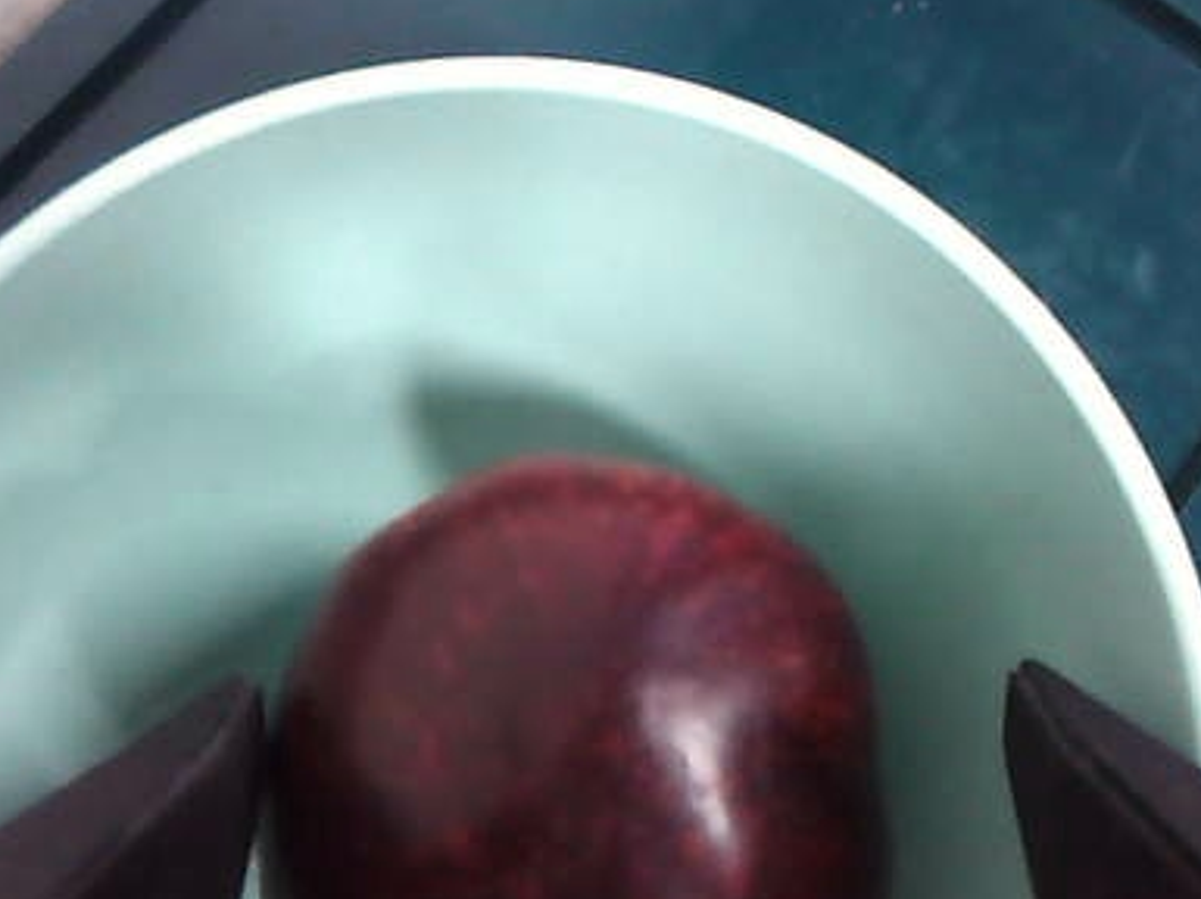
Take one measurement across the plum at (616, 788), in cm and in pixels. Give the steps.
True size ≈ 5.1 cm
Edges: (269, 788), (878, 788)
Apparent size = 878 - 269 = 609 px
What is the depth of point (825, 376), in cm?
14.8
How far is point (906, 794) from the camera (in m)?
0.150
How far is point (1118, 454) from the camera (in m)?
0.123
